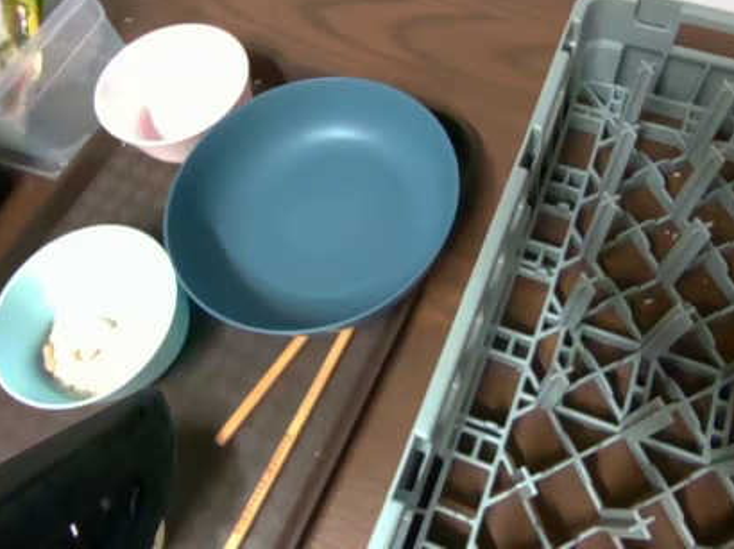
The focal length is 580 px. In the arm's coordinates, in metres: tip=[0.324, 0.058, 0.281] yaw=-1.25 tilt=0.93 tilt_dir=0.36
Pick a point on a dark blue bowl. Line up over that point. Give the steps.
Dark blue bowl: at (308, 215)
Spot straight below the gripper: (476, 514)
Gap right in the image: about -0.124 m
Gap up in the image: about 0.201 m
Image right, in the arm's axes = (cos(yaw), sin(yaw)) = (cos(-1.25), sin(-1.25)) = (0.315, -0.949)
Image up, in the arm's axes = (-sin(yaw), cos(yaw)) = (0.949, 0.315)
Move = gap right * image right + gap up * image up = -0.124 * (0.315, -0.949) + 0.201 * (0.949, 0.315) = (0.152, 0.181) m
Goal = tip + move = (0.324, 0.058) + (0.152, 0.181) = (0.476, 0.239) m
Distance to move = sqrt(0.152^2 + 0.181^2) = 0.236 m
Lined up before the move (within 0.02 m)? 0.236 >= 0.02, so no
